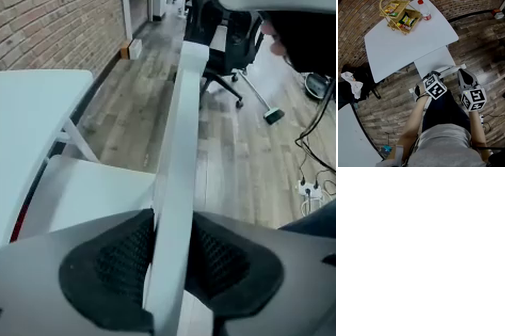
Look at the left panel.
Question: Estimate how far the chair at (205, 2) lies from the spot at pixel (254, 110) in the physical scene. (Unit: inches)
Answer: 38.3 inches

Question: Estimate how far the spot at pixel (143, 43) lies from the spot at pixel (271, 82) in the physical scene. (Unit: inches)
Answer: 66.8 inches

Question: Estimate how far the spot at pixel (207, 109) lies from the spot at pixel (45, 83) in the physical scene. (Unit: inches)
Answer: 46.9 inches

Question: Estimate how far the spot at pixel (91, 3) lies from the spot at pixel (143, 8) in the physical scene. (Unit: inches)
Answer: 58.7 inches

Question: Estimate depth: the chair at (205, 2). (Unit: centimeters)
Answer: 60.1 centimeters

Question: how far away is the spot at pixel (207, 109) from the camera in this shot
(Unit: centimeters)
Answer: 123.6 centimeters

